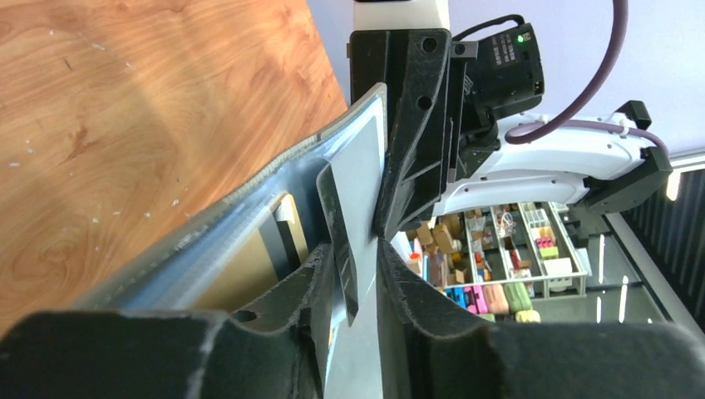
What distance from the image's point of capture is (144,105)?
0.25 metres

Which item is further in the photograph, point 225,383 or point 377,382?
point 377,382

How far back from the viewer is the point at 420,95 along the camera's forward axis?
0.20m

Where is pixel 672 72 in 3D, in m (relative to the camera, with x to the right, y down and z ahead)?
(0.559, -0.233, 0.635)

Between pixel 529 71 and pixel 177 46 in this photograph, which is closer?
pixel 529 71

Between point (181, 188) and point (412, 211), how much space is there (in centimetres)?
17.5

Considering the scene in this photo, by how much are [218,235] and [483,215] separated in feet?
16.77

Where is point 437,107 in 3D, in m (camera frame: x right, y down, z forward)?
(0.047, -0.057, 0.214)

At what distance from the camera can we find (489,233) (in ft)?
15.64

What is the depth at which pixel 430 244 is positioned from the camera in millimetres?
4383

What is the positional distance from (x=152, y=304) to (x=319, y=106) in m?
0.52

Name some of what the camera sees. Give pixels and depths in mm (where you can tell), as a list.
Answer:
- arm shell [565,154]: 377 mm
- cable [618,25]

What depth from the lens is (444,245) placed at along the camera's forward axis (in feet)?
14.13

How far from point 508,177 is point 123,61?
0.41m

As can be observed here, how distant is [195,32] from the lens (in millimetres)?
318

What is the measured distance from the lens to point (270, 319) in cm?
7.0

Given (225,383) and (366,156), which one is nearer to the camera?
(225,383)

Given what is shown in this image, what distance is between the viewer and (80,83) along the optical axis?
0.21 meters
